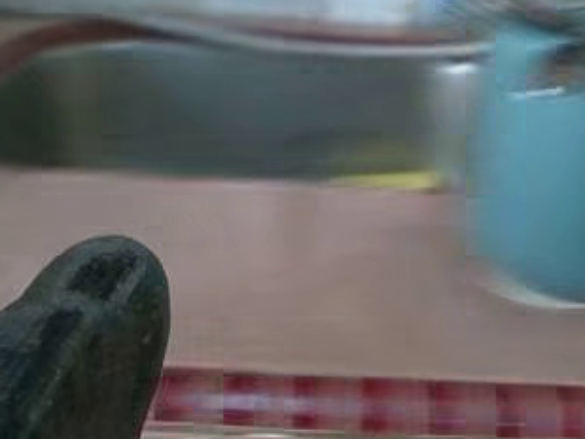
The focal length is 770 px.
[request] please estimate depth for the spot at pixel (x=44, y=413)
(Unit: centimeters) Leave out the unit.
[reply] 6.6
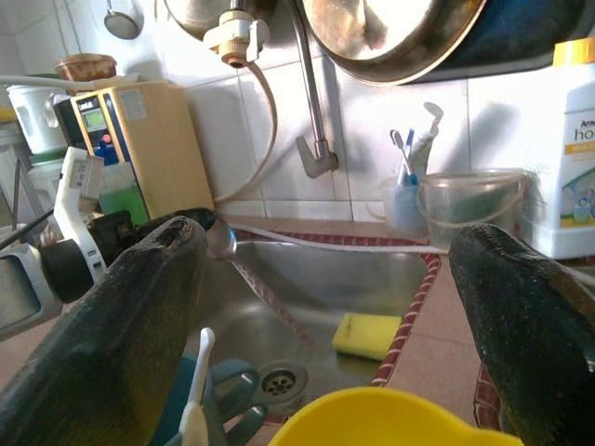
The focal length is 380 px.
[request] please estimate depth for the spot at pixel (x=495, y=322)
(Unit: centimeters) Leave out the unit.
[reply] 7.8
